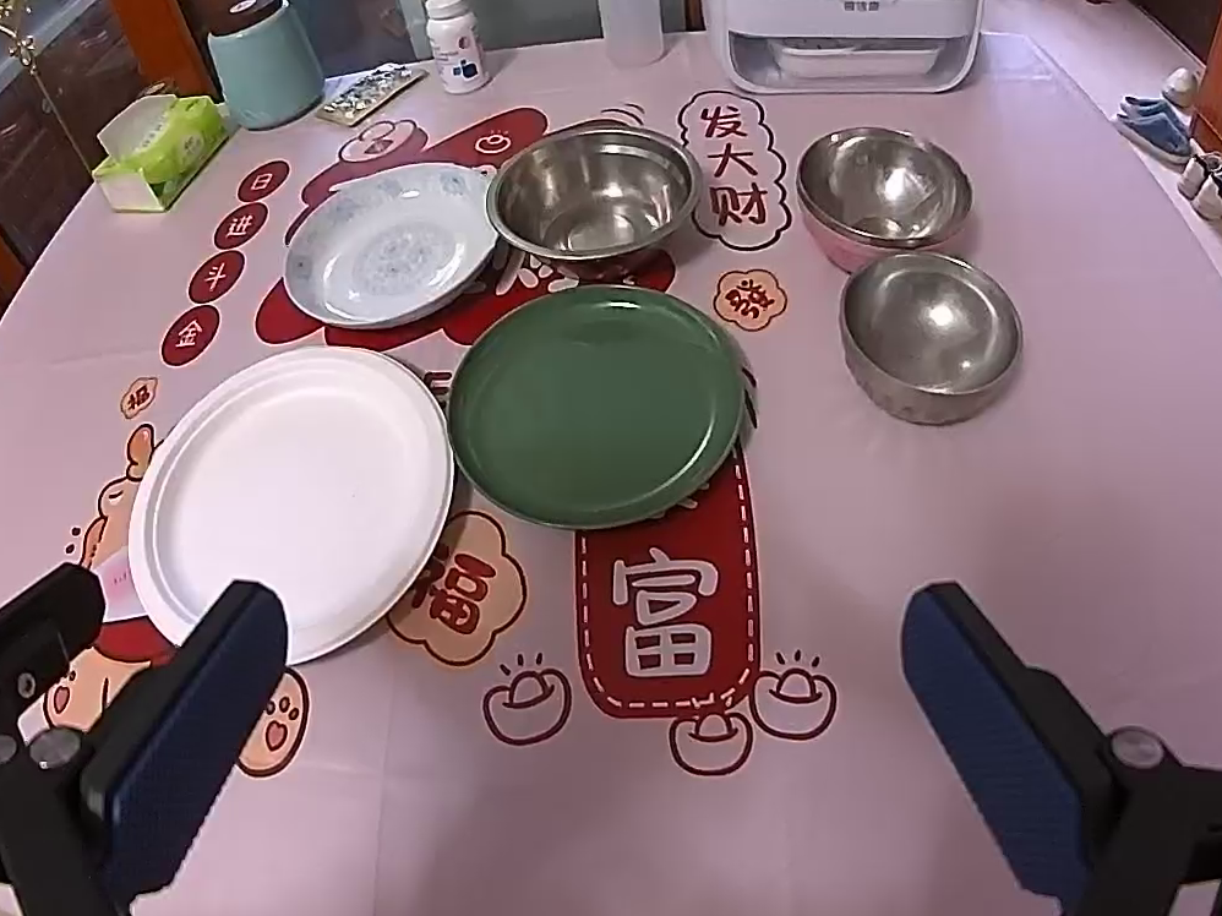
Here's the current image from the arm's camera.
- Which half, bottom or top, does the teal canister occupy after the frame is given a three-quarter turn clockwise?
= bottom
- Would taping a card over the right half of the image leave the teal canister mostly uncovered?
= yes
